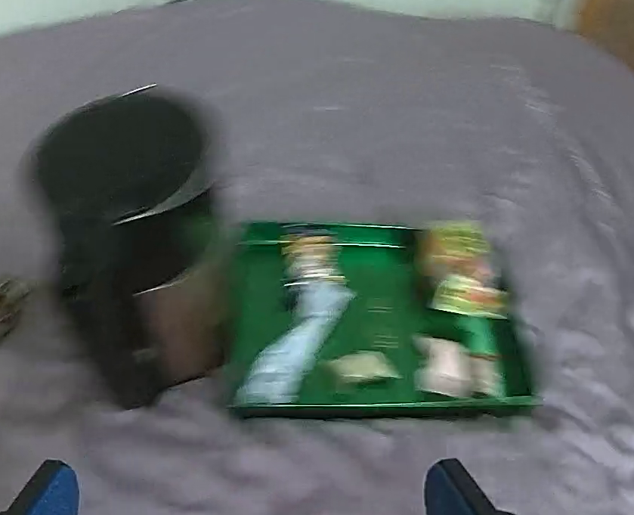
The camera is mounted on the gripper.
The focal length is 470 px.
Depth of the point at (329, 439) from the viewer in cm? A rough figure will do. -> 36 cm
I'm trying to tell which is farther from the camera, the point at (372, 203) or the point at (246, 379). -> The point at (372, 203)
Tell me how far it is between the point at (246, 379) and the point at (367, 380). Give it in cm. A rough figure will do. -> 11 cm
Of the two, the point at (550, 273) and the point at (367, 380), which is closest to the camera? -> The point at (367, 380)
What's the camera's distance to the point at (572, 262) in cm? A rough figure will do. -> 56 cm
